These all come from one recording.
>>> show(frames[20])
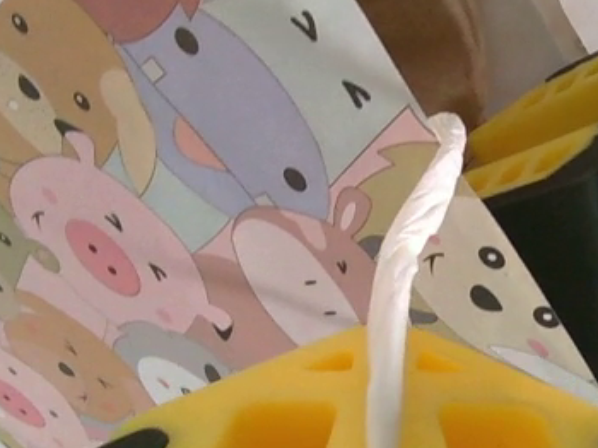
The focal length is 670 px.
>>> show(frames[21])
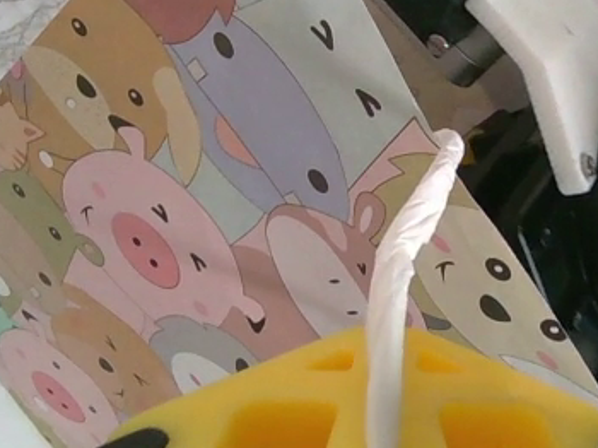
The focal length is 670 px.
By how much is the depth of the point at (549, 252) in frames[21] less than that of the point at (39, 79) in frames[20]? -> 2.5 centimeters.
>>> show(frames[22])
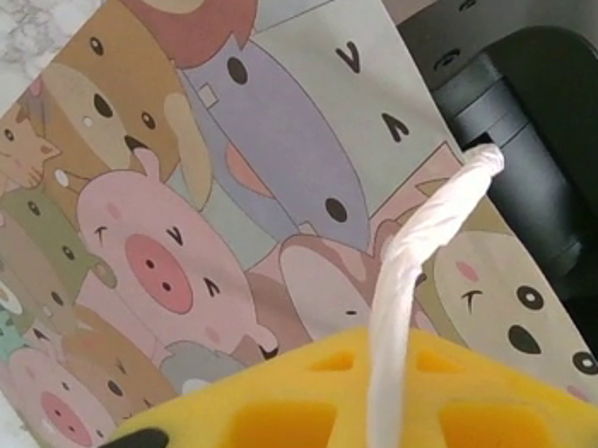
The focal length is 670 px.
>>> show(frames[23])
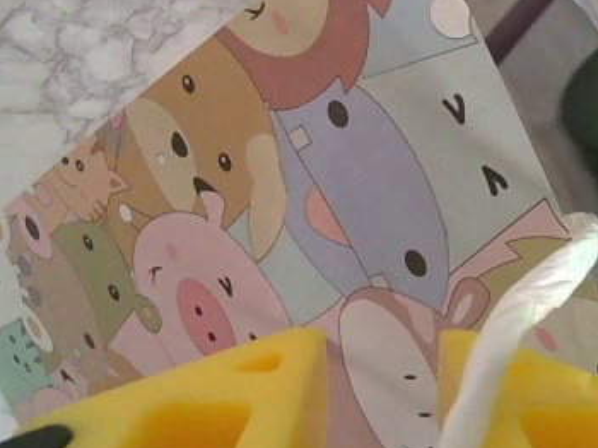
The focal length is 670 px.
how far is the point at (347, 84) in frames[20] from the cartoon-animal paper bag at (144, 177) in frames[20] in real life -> About 6.9 centimeters.
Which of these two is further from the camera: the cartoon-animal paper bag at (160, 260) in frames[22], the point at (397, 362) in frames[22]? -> The cartoon-animal paper bag at (160, 260) in frames[22].
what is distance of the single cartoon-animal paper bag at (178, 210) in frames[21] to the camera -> About 18.0 centimeters.
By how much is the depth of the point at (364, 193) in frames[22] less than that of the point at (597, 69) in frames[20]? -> 3.2 centimeters.
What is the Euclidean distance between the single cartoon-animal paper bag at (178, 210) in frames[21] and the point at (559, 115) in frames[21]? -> About 9.9 centimeters.
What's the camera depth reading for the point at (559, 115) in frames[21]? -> About 14.6 centimeters.
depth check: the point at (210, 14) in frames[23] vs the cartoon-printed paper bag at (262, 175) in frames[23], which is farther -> The point at (210, 14) in frames[23].
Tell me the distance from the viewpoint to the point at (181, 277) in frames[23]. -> About 20.1 centimeters.
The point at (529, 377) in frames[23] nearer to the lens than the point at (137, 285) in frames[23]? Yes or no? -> Yes.
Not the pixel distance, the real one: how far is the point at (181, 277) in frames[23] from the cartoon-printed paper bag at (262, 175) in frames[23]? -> About 5.1 centimeters.
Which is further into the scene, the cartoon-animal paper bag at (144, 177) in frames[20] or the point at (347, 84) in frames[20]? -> The cartoon-animal paper bag at (144, 177) in frames[20].
